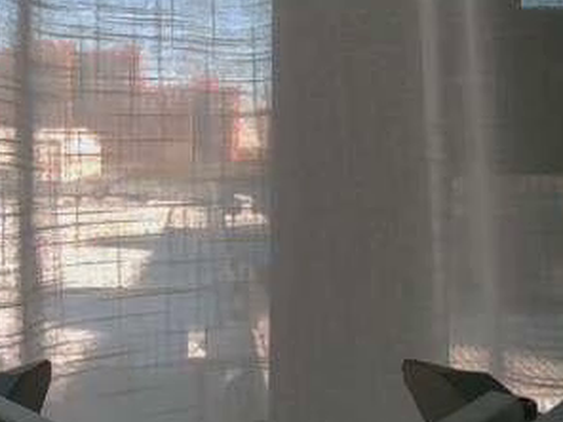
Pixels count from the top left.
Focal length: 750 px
<question>Estimate the real-world distance between pixel x=229, y=316 and pixel x=508, y=183. [m] Leave out the unit.</question>
<answer>2.01</answer>
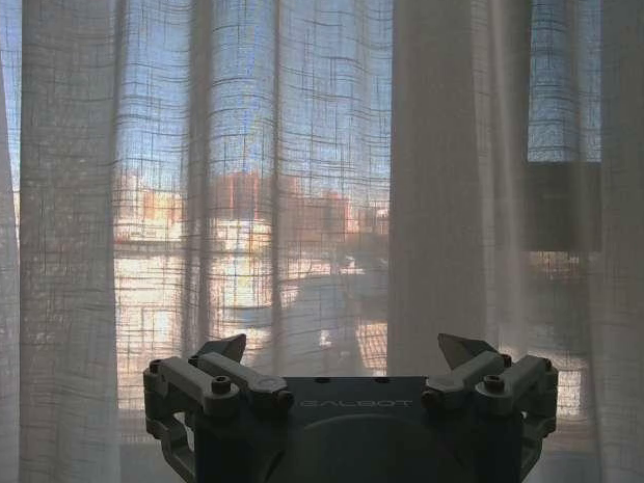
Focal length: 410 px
<question>Estimate the real-world distance between pixel x=575, y=280 and pixel x=421, y=88. [m] Leave out the unit.</question>
<answer>2.96</answer>
